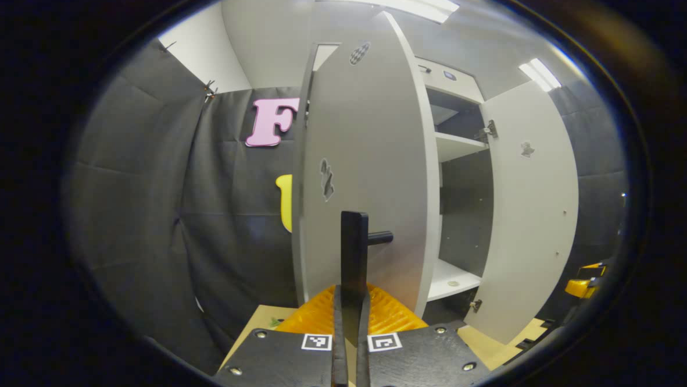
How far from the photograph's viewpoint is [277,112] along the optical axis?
2.514 feet

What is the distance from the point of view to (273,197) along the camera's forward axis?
0.759 m

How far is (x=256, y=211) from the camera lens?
73.6 centimetres

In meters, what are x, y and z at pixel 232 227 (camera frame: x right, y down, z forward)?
(-0.487, 0.166, 0.701)

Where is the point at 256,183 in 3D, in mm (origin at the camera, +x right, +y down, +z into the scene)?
(-375, -49, 735)

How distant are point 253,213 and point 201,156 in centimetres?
39.8

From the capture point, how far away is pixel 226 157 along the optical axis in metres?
0.699

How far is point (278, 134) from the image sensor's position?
0.761 metres

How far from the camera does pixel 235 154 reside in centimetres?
71.0

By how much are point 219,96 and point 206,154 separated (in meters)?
0.390

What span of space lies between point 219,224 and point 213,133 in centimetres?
47.9

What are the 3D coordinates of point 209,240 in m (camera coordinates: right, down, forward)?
(-0.611, 0.236, 0.661)

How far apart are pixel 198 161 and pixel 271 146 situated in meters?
0.369

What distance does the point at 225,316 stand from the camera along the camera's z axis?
0.643 m

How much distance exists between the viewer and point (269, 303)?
0.723m

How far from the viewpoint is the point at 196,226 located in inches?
25.33

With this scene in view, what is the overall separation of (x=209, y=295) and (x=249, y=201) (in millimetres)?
637

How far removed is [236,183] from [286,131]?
34.1 cm
